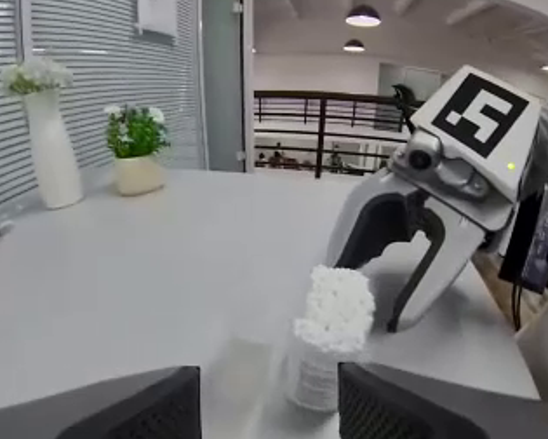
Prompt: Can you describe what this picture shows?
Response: A robot gripper reaches toward a clear container with white, lumpy contents on a white table, while another gripper with a black and white marker is close by and potted flowers stand near a window with blinds.

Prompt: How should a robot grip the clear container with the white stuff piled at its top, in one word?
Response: Gently

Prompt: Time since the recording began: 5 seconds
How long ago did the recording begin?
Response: 5 seconds ago

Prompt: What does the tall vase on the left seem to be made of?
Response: It seems to be made of white ceramic.

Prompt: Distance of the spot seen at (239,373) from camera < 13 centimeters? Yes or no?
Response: No

